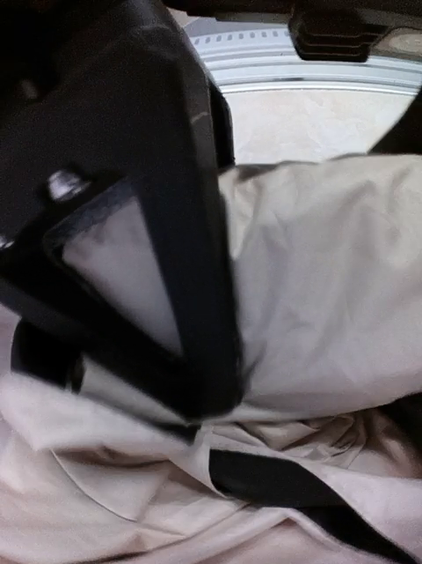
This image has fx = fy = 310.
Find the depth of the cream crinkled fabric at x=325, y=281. The distance between the lens and the cream crinkled fabric at x=325, y=281 is 5.9 cm.
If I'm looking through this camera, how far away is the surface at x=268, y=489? The surface at x=268, y=489 sits 6.9 cm from the camera.
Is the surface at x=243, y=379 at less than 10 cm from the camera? Yes
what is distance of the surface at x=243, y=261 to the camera The surface at x=243, y=261 appears at a camera distance of 6.0 cm.
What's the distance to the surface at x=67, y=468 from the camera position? The surface at x=67, y=468 is at a depth of 7.7 cm.
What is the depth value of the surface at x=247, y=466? The estimated depth of the surface at x=247, y=466 from the camera is 7.1 cm.
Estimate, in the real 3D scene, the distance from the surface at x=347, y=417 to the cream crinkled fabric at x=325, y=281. The straight-line distance between the surface at x=347, y=417 and the cream crinkled fabric at x=325, y=281 is 4.7 cm.
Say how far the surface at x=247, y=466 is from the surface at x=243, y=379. A straight line from the surface at x=247, y=466 to the surface at x=243, y=379 would be 2.7 cm long.
